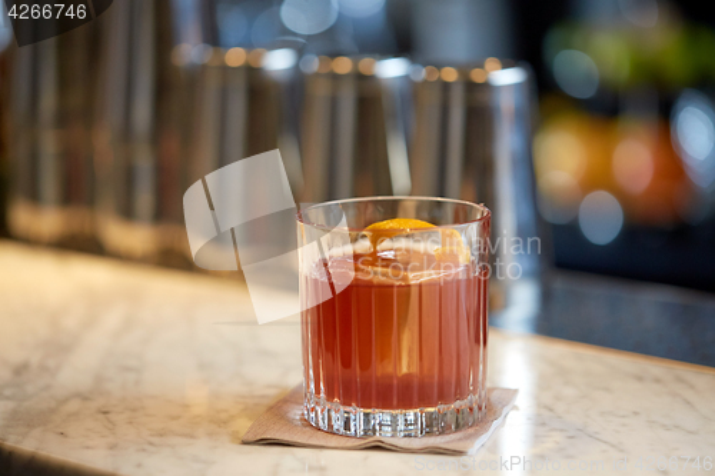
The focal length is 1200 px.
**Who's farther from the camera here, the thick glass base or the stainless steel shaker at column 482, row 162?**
The stainless steel shaker

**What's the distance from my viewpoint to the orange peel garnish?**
Approximately 21.1 inches

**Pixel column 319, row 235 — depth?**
Approximately 20.8 inches

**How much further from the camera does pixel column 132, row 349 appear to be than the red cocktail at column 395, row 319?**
Approximately 5.7 inches

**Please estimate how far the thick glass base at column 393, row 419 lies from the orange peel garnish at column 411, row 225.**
Approximately 3.4 inches

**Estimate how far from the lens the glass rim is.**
Approximately 22.5 inches

